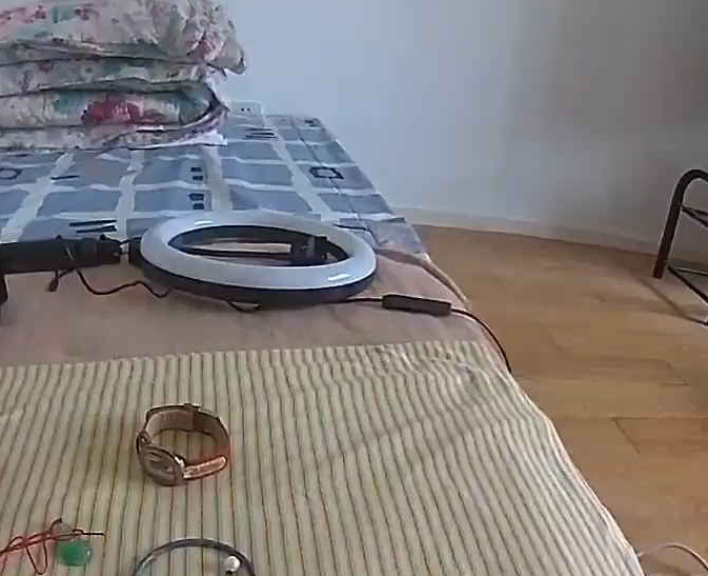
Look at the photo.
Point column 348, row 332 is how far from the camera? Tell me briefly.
The distance from the camera to point column 348, row 332 is 59 cm.
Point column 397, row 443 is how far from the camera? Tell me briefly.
The distance from the camera to point column 397, row 443 is 44 cm.
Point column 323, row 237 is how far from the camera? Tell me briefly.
The distance from the camera to point column 323, row 237 is 74 cm.
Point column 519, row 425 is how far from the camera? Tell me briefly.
The distance from the camera to point column 519, row 425 is 48 cm.
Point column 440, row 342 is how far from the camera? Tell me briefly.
The distance from the camera to point column 440, row 342 is 58 cm.
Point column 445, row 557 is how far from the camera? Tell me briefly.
The distance from the camera to point column 445, row 557 is 36 cm.
